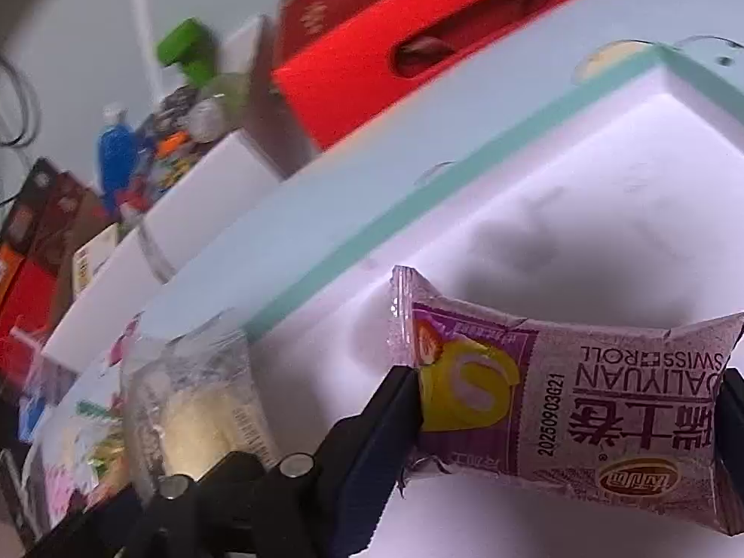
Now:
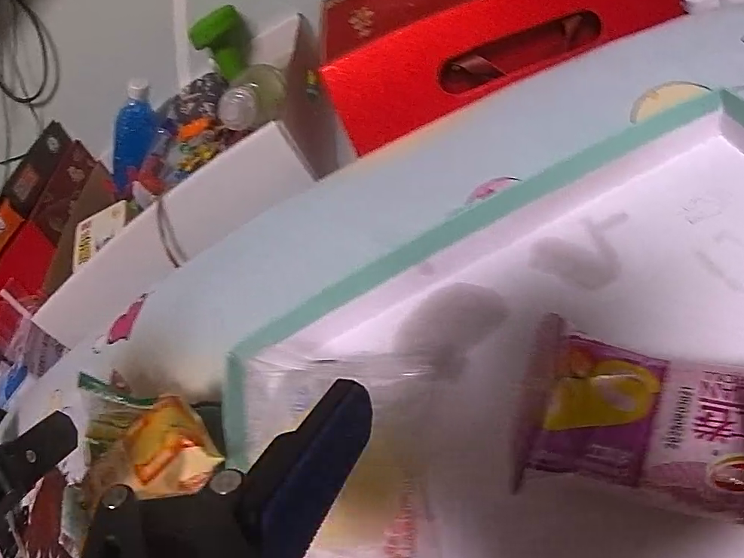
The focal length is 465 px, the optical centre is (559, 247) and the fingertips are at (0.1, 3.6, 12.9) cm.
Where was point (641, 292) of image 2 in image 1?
[579, 271]
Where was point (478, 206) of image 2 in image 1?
[415, 194]
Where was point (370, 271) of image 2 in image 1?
[319, 272]
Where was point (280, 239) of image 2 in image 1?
[248, 246]
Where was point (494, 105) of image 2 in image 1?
[445, 84]
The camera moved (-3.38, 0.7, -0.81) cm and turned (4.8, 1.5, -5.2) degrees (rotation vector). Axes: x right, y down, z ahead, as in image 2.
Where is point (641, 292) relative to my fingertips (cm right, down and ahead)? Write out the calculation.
Match in image 1: (579, 271)
Lens distortion: small
Corrected for the turn = (579, 271) rotated by (-4.8, -1.5, 5.2) degrees = (563, 311)
Shift in x = 563 - 641 = -78 px
Pixels from centre = 563 - 559 = 4 px
Depth = (focal length * move right - pixels from centre * move ahead) / shift = (465 * (-3.38) - 4 * (-0.81)) / (-78) = (-1571.7 - (-3.24)) / (-78) = -1568.46 / (-78) = 20.1 cm
Right of the camera = (x - centre x) * depth / focal length = (641 - 559) * 20.1 / 465 = 3.5 cm
Down from the camera = (y - centre y) * depth / focal length = (292 - 247) * 20.1 / 465 = 1.9 cm
Offset = (right, down, depth) - fingertips = (3.5, 1.9, 20.1) - (0.1, 3.6, 12.9) = (3.4, -1.7, 7.2) cm
Is that point where the fingertips would close? no
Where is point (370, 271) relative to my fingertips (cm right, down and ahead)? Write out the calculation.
Match in image 1: (319, 272)
Lens distortion: too large to triangulate
Estimated depth ~ 20.6 cm
Right of the camera ~ -8.9 cm
Down from the camera ~ 1.1 cm
Offset = (right, down, depth) - fingertips = (-8.9, 1.1, 20.6) - (0.1, 3.6, 12.9) = (-9.0, -2.5, 7.7) cm
Is that point where the fingertips would close? no
